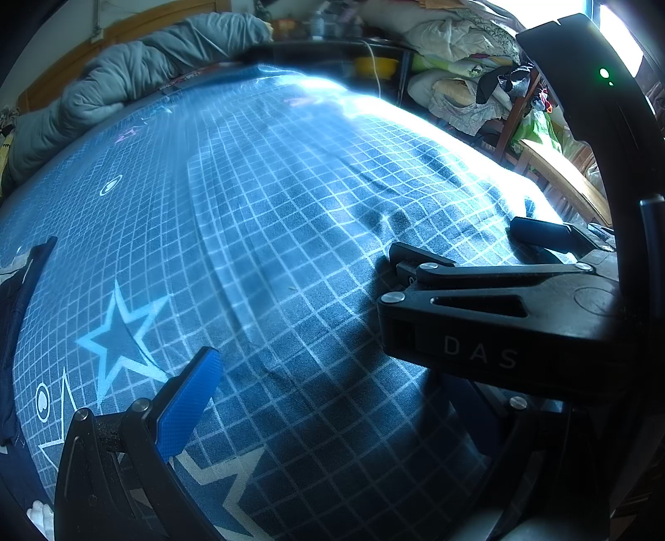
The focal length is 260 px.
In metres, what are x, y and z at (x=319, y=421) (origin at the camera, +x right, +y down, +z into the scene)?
(-0.005, 0.061, 0.096)

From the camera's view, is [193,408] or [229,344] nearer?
[193,408]

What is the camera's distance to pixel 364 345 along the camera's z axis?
0.115 meters

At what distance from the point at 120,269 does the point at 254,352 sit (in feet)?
0.433

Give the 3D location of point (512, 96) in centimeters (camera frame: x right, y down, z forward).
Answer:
(71.3, -71.1, 61.8)

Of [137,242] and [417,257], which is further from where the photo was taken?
[137,242]

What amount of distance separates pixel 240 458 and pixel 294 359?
0.176 feet

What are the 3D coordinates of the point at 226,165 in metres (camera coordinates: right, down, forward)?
(-0.095, -0.103, 0.204)

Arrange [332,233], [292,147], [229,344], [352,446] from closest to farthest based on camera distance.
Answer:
1. [352,446]
2. [229,344]
3. [332,233]
4. [292,147]

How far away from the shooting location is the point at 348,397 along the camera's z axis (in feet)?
0.336

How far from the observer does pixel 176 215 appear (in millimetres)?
171

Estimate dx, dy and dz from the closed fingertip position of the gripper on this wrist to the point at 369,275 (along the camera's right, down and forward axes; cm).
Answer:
(2.1, -3.6, 0.4)

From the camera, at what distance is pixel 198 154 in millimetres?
228

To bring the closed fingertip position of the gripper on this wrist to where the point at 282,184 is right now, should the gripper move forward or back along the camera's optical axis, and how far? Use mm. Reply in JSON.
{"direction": "forward", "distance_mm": 50}

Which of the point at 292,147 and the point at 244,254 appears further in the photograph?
the point at 292,147

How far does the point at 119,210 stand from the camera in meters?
0.187

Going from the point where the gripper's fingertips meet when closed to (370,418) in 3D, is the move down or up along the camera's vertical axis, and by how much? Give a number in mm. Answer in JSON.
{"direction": "down", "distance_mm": 25}

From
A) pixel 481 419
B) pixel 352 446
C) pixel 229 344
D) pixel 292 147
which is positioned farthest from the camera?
pixel 292 147

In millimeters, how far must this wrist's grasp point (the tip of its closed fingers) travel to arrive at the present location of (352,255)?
50

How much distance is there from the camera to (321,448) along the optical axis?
0.090 meters

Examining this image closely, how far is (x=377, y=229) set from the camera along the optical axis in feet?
0.500

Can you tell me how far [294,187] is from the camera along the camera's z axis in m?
0.178

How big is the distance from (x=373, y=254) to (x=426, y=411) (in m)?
0.087

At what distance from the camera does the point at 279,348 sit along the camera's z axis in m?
0.114

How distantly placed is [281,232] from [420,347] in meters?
0.108

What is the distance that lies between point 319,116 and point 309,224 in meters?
0.184

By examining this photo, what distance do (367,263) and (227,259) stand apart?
0.268 ft
